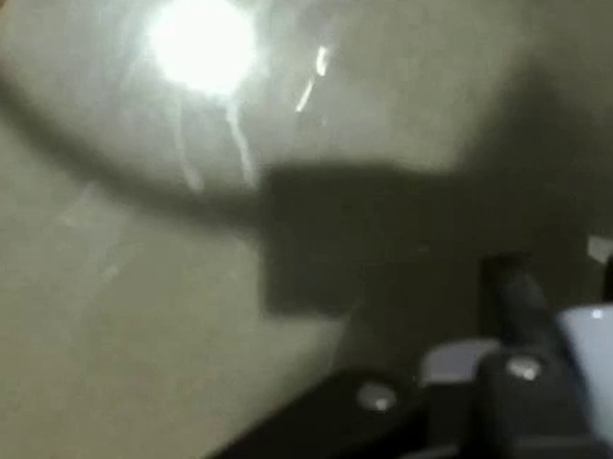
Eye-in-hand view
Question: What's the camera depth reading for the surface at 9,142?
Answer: 7.4 inches

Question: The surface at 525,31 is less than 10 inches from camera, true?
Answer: yes

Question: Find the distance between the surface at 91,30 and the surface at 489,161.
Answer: 2.8 inches

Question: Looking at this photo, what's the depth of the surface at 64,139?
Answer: 7.3 inches

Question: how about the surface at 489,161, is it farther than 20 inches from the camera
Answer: no

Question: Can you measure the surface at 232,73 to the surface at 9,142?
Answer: 1.6 inches

